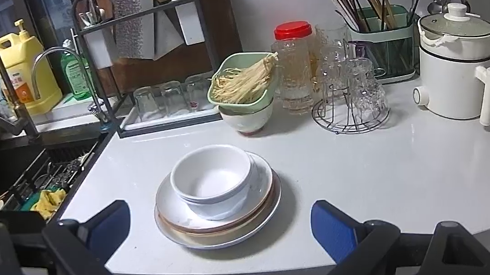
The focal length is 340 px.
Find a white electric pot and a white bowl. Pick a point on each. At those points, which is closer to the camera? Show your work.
White electric pot: pixel (459, 86), depth: about 51.8 cm
White bowl: pixel (252, 123), depth: about 66.6 cm
Comparison: 51.8 < 66.6
Answer: white electric pot
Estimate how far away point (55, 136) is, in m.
0.958
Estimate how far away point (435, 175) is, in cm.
45.7
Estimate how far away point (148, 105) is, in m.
0.863
